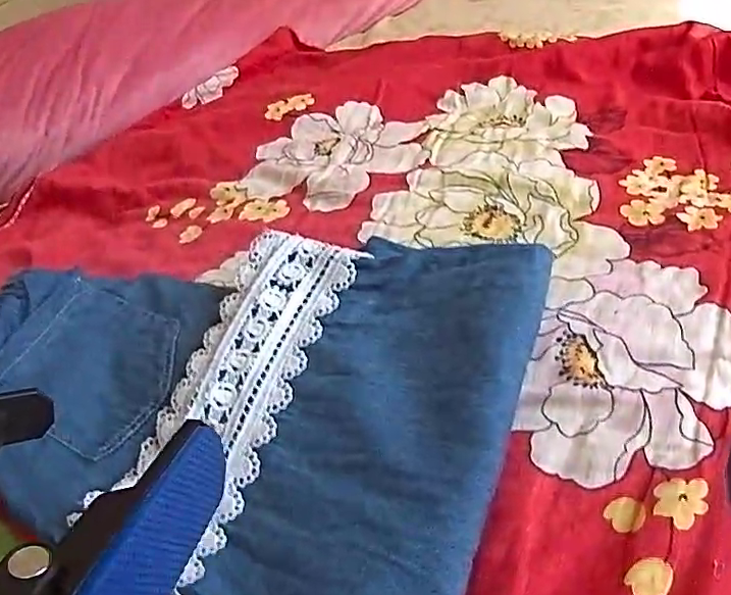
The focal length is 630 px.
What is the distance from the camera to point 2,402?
18.0cm

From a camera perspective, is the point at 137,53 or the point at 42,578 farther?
the point at 137,53

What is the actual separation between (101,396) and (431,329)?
0.189m

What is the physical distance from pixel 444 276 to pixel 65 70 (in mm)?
638

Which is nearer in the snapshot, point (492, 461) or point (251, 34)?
point (492, 461)

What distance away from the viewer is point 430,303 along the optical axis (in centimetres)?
31.0

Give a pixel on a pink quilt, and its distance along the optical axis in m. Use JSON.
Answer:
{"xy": [95, 87], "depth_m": 0.719}

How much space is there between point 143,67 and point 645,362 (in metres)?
0.720

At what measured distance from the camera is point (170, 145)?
23.53 inches

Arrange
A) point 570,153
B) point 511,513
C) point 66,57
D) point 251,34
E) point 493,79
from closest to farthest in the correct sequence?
point 511,513, point 570,153, point 493,79, point 66,57, point 251,34

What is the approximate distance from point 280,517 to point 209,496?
14.1 centimetres

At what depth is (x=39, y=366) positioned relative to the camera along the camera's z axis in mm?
335

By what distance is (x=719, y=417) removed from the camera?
238mm

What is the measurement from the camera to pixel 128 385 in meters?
0.333

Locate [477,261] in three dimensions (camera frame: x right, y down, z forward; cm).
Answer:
(5.7, -1.8, 31.7)

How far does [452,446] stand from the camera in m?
0.247

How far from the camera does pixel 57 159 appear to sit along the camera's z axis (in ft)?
2.370

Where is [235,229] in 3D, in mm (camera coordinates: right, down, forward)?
(-99, -50, 465)
